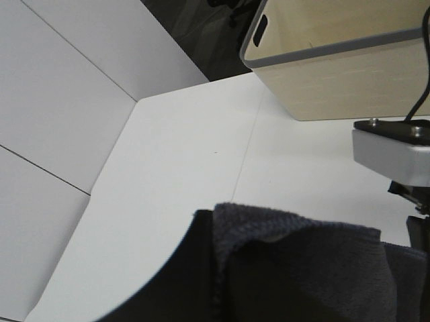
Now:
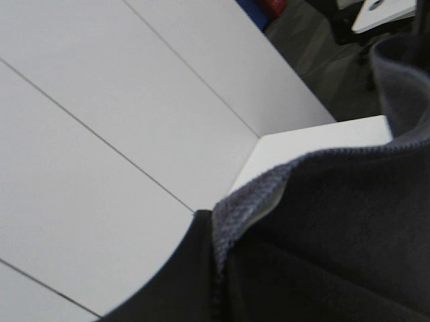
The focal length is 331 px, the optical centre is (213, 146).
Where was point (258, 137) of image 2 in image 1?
[135, 101]
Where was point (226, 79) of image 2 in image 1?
[95, 40]
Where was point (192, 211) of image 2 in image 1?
[70, 182]
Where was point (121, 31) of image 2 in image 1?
out of view
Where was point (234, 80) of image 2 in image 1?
[103, 41]
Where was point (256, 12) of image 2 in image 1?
out of view
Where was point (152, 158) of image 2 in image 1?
[14, 130]
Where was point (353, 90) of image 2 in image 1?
[227, 52]
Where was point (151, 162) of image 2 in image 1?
[13, 134]
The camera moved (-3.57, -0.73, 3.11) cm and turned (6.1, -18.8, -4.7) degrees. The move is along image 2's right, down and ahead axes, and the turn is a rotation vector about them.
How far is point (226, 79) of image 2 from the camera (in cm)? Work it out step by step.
Same point in image 1: (95, 40)
Lens distortion: small
Without the rotation = (95, 40) rotated by (-6.1, 18.8, 4.7) degrees = (217, 78)
Parallax in x = 217 − 226 = -9 px, too small to triangulate
Depth ≈ 132.0 cm
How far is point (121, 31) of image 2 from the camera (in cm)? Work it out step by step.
Same point in image 1: out of view, so can't triangulate
Depth ≈ 105.2 cm
